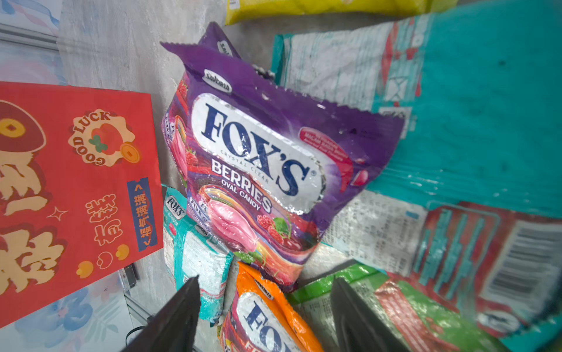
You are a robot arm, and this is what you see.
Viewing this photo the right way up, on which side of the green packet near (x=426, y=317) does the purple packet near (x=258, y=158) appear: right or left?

left

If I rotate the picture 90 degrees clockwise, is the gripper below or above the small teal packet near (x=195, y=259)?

below

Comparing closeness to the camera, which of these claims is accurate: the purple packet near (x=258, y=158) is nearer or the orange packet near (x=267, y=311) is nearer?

the purple packet is nearer

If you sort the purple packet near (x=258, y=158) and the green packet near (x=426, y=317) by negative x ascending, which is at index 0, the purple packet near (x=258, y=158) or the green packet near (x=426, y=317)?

the green packet

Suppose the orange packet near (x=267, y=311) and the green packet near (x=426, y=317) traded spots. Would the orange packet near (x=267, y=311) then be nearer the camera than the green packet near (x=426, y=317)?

yes

